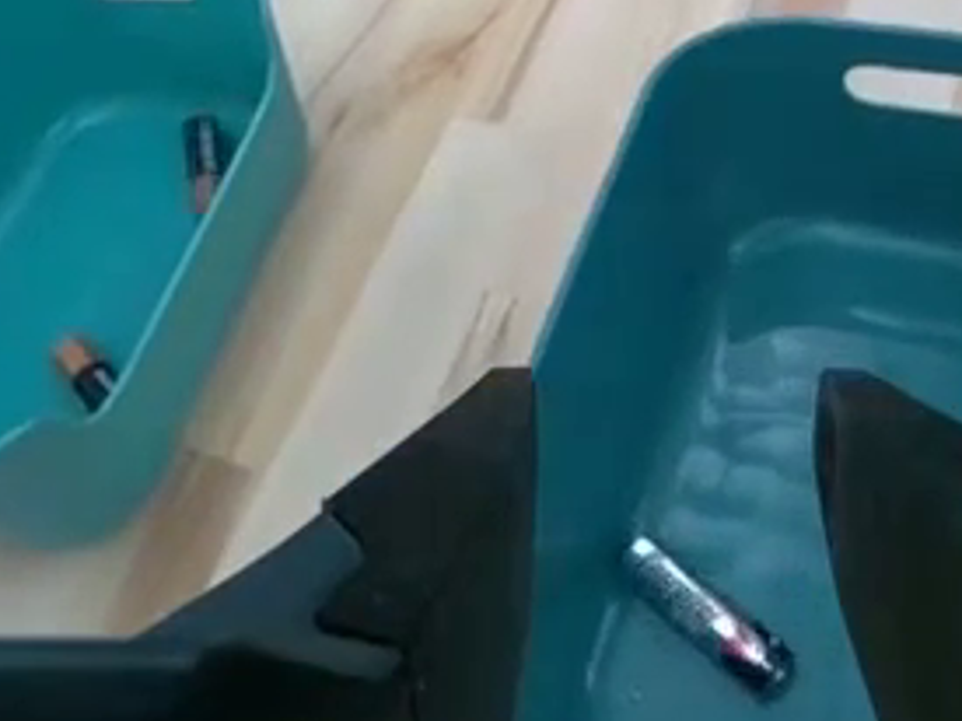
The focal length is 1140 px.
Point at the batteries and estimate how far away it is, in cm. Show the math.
Location: (704, 617)
Opposite edges: (622, 551), (786, 683)
Apparent size = sqrt((786 - 622)^2 + (683 - 551)^2) = 211 px
Physical size: about 5.3 cm
Distance = focal length * physical size / apparent size = 1140 * 5.3 / 211 = 28.6 cm
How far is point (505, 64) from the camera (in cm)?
44.1
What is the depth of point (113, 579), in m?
0.343
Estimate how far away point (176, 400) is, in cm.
35.3
